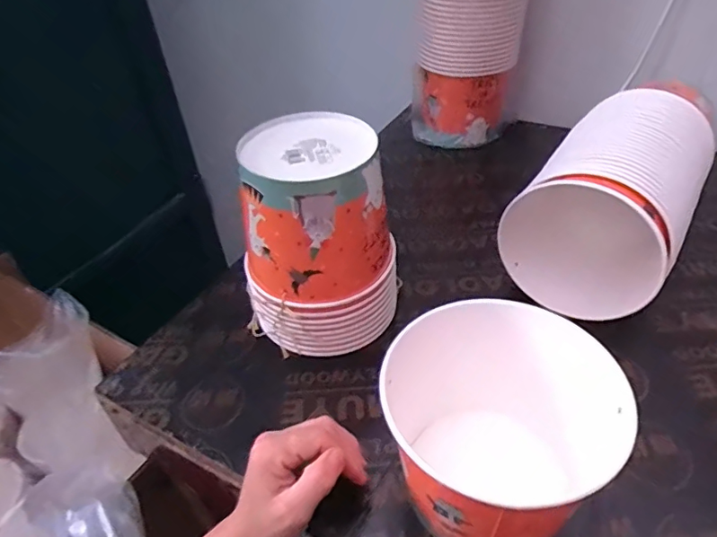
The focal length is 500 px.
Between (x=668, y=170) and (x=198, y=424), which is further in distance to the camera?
(x=668, y=170)

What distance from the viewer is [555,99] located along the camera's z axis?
0.889m

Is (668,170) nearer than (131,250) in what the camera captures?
Yes

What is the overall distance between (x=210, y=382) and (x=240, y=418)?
66 millimetres

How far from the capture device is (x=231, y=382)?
53.8cm

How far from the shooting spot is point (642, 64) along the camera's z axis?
798 millimetres

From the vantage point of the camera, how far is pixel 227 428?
0.490 metres

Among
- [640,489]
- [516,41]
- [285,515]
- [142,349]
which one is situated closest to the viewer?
[285,515]

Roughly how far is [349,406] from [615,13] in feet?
2.434

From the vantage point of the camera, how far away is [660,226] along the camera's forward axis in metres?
0.473

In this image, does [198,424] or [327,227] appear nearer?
[327,227]

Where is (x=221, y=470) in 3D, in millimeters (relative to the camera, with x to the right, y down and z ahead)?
(-127, 187, 466)

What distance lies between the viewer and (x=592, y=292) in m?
0.656

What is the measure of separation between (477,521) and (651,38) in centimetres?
78.5

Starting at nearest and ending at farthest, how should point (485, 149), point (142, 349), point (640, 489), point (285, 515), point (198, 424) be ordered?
point (285, 515) < point (640, 489) < point (198, 424) < point (142, 349) < point (485, 149)

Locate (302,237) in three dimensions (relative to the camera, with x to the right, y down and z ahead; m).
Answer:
(-0.051, -0.028, 0.454)

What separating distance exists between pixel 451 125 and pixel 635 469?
2.020ft

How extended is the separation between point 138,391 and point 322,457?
26.9cm

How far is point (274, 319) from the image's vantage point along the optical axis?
53.0 centimetres

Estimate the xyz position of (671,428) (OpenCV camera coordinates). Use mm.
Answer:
(280, 144, 451)

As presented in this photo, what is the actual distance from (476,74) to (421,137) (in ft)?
0.513

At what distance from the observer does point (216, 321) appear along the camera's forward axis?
0.613 m

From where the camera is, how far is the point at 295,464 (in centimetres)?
37.2
